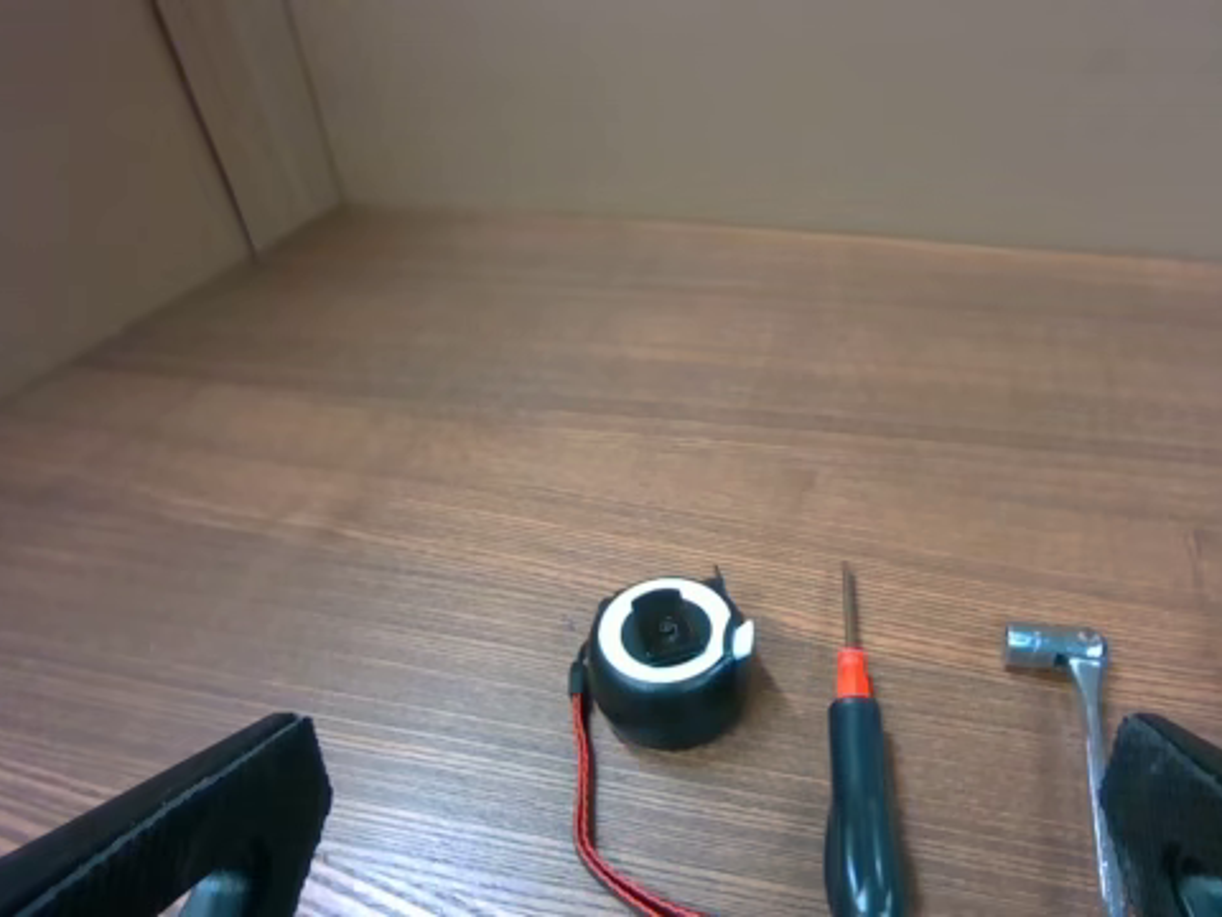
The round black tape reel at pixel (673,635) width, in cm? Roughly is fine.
5

